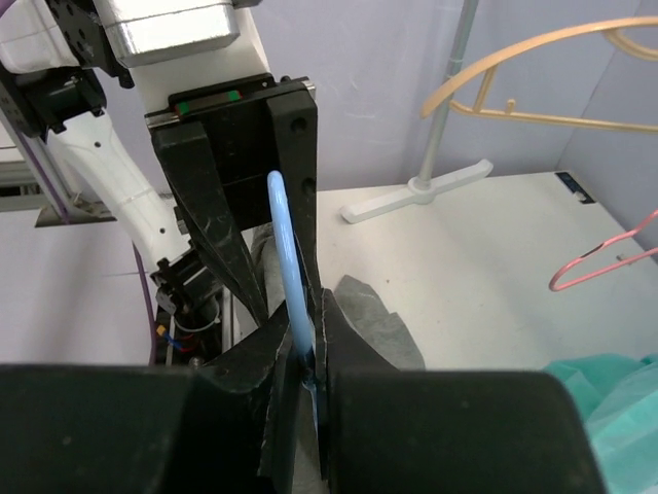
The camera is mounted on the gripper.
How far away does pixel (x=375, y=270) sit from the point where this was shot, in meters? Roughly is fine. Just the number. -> 0.69
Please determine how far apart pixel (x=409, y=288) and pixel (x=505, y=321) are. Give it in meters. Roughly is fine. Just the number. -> 0.15
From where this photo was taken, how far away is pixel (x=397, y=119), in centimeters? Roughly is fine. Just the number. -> 78
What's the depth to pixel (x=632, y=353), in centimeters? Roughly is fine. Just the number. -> 58
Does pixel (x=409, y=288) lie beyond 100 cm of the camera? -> No.
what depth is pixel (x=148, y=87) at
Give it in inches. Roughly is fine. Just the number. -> 7
